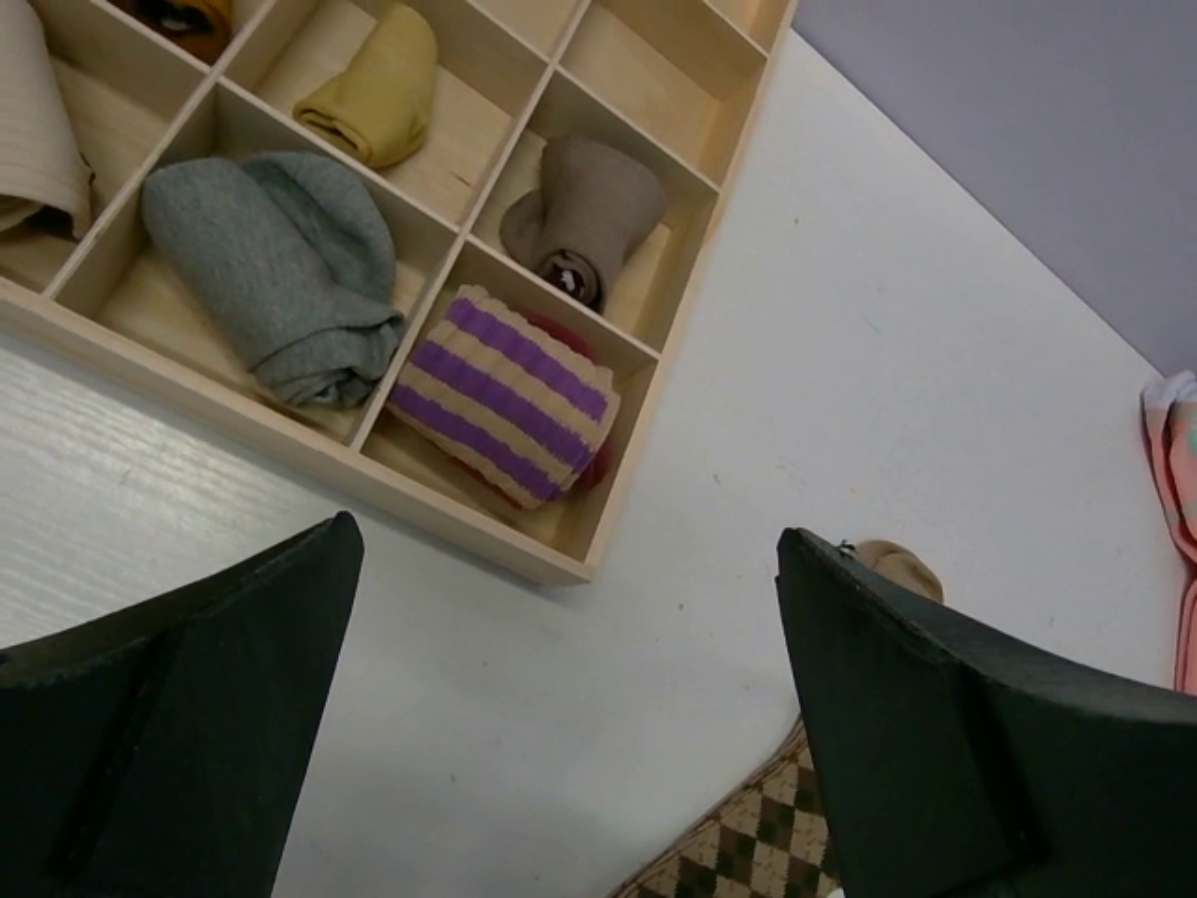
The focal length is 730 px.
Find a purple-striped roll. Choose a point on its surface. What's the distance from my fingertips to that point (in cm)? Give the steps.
Where the fingertips would meet: pixel (566, 541), depth ≈ 14.9 cm
Purple-striped roll: pixel (492, 388), depth ≈ 29.5 cm
Ahead = object depth − fingertip depth = 29.5 − 14.9 = 14.6 cm
Right of the fingertips ≈ -3.5 cm
Down from the fingertips ≈ -4.4 cm
Straight-line distance = √(ahead² + right² + down²) = √(14.6² + (-3.5)² + (-4.4)²) = 15.6 cm
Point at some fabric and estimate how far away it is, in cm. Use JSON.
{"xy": [371, 111], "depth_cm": 31.5}
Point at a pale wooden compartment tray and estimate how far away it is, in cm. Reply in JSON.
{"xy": [663, 79], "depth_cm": 44.6}
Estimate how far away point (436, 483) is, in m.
0.336
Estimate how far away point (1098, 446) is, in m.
0.612
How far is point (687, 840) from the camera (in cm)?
35.8
